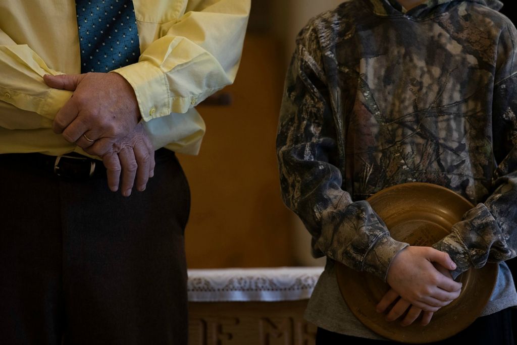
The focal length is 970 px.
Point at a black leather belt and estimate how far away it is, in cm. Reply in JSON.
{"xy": [62, 165], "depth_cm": 143.6}
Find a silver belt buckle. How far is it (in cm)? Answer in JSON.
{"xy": [73, 158], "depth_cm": 144.1}
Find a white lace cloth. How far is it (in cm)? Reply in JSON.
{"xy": [253, 284], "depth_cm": 203.0}
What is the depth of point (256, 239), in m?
2.201
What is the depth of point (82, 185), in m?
1.456
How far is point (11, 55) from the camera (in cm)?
138.8
